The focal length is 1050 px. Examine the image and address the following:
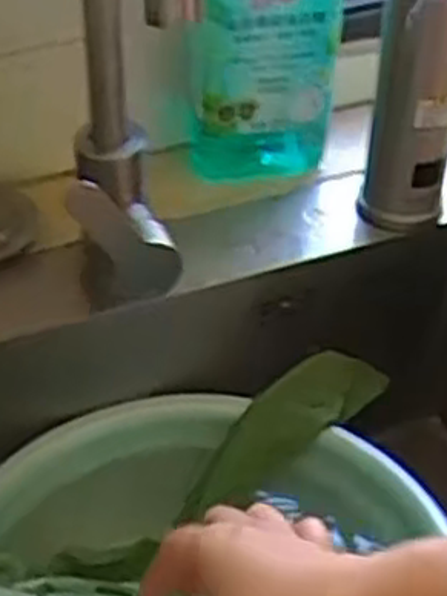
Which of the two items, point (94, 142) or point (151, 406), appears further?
point (151, 406)

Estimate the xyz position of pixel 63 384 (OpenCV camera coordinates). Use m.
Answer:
(-0.113, 0.062, 0.733)

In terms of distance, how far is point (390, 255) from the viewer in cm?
73.3

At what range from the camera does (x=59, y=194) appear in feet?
2.485

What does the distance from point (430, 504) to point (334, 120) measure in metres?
0.302

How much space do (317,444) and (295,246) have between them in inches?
5.30

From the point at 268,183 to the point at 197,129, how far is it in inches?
2.86

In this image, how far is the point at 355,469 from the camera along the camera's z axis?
70.8 centimetres

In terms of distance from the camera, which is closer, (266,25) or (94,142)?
(94,142)

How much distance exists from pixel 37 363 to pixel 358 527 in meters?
0.245

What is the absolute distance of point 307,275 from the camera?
2.349 ft

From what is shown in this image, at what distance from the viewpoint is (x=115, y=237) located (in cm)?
58.4

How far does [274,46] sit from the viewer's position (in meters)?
0.697

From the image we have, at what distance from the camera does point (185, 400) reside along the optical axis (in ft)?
2.374

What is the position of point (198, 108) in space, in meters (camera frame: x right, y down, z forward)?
(-0.018, -0.130, 0.730)

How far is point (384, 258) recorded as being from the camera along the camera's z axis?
0.733m

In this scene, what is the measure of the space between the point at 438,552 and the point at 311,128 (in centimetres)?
39.6

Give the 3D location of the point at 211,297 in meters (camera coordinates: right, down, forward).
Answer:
(-0.008, 0.000, 0.689)

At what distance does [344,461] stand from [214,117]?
0.253 metres

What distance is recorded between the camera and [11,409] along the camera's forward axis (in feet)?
2.432
